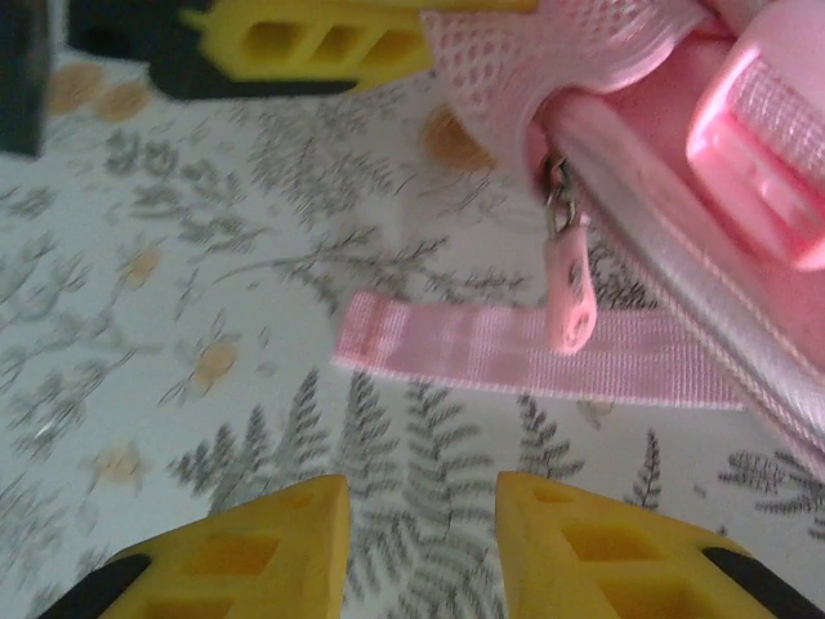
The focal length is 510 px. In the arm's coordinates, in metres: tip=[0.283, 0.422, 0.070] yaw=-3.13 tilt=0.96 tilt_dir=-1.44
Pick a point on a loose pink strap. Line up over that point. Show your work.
Loose pink strap: pixel (517, 351)
Spot straight below the gripper: (453, 530)
Offset right in the picture: about 0.024 m
Offset up in the picture: about 0.051 m
Picture right, in the arm's axes = (cos(yaw), sin(yaw)) = (cos(-3.13), sin(-3.13)) = (-1.000, -0.012)
Picture up, in the arm's axes = (-sin(yaw), cos(yaw)) = (0.012, -1.000)
Move = offset right * picture right + offset up * picture up = 0.024 * (-1.000, -0.012) + 0.051 * (0.012, -1.000) = (-0.023, -0.051) m
Goal = tip + move = (0.283, 0.422) + (-0.023, -0.051) = (0.260, 0.371) m
Length of the move = sqrt((-0.023)^2 + (-0.051)^2) = 0.056 m
Already lined up (within 0.02 m)? 0.056 >= 0.02, so no
